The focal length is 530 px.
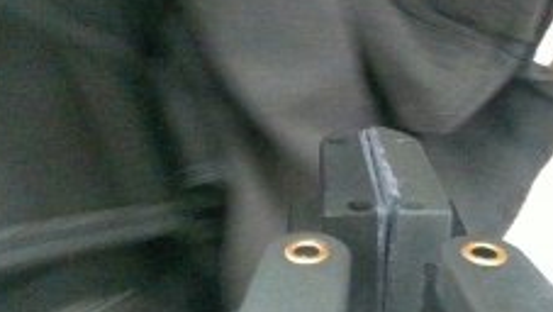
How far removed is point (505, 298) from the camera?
0.206ft

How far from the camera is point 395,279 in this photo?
0.277ft

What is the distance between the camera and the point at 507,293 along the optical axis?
0.208 feet

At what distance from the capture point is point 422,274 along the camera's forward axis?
0.273 feet

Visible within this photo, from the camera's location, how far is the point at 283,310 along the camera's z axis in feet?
0.209

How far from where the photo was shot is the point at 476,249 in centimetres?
7.4

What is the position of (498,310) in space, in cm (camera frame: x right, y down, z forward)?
(2.7, 1.9, 6.0)

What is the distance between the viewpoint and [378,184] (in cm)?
9.4

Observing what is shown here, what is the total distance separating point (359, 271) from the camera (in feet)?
0.278

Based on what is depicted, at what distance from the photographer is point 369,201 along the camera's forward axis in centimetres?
8.7
